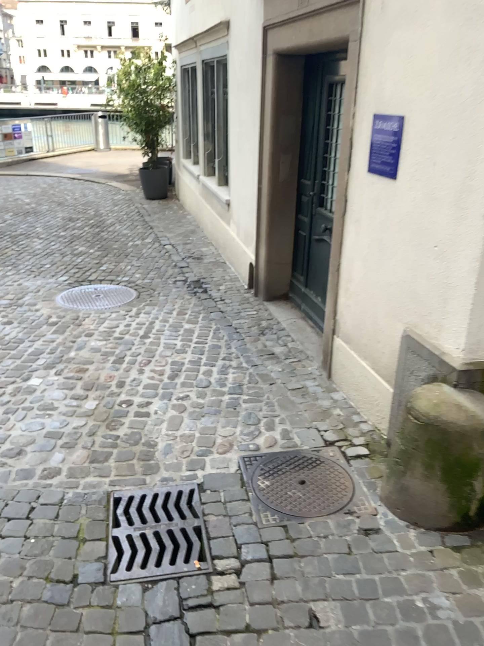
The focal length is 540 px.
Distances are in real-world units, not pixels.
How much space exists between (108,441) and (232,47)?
383 centimetres

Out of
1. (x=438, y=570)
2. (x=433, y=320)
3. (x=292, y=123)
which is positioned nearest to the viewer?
(x=438, y=570)

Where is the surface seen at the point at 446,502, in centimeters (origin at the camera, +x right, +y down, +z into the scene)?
(80, 72, 211)

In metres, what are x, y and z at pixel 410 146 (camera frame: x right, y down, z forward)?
(0.74, -0.74, 2.35)

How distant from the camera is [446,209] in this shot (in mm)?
2150

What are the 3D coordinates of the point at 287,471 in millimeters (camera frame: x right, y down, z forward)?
(221, 744, 2584)

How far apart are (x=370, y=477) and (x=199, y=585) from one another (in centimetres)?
98

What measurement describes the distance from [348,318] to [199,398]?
998mm

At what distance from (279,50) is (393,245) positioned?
2.08 meters

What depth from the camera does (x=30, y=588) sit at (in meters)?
1.88

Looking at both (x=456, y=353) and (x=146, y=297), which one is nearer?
(x=456, y=353)

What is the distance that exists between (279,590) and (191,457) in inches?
36.5

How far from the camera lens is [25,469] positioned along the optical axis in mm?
2514

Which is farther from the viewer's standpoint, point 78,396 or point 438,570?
point 78,396

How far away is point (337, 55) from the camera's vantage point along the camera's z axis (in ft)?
11.9

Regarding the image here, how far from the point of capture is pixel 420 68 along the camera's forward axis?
2.24 m

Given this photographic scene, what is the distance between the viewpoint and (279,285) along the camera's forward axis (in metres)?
4.77

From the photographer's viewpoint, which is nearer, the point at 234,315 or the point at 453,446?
the point at 453,446

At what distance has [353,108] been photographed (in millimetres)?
2693

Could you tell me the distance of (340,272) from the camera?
3.11m

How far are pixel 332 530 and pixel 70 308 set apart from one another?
10.3 ft

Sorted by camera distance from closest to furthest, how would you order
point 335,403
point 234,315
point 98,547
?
point 98,547 → point 335,403 → point 234,315

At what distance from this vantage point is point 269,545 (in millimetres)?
2105
